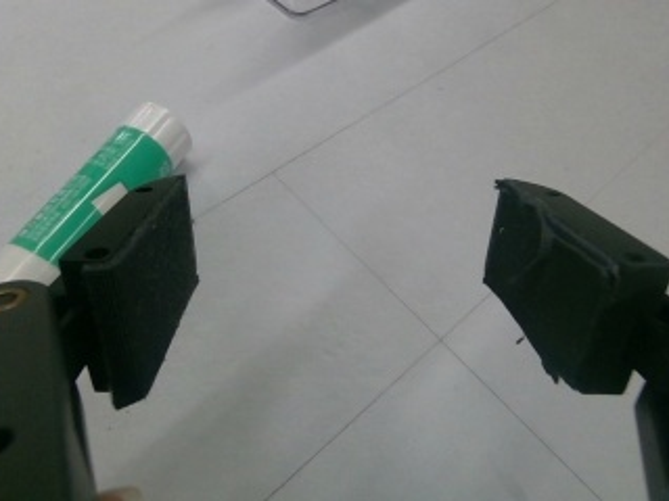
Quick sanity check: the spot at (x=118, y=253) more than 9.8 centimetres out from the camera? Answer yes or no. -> no
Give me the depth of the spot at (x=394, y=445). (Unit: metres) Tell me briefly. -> The spot at (x=394, y=445) has a depth from the camera of 0.133 metres.
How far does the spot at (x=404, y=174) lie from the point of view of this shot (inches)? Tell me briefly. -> The camera sees the spot at (x=404, y=174) at a depth of 7.4 inches.
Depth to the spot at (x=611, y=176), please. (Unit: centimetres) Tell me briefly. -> The spot at (x=611, y=176) lies at roughly 19.6 centimetres from the camera.
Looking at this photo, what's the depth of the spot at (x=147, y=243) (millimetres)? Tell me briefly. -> Relative to the camera, the spot at (x=147, y=243) sits at a depth of 84 millimetres.
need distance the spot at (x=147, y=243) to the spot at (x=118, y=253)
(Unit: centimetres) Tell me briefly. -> The distance of the spot at (x=147, y=243) from the spot at (x=118, y=253) is about 0.9 centimetres.
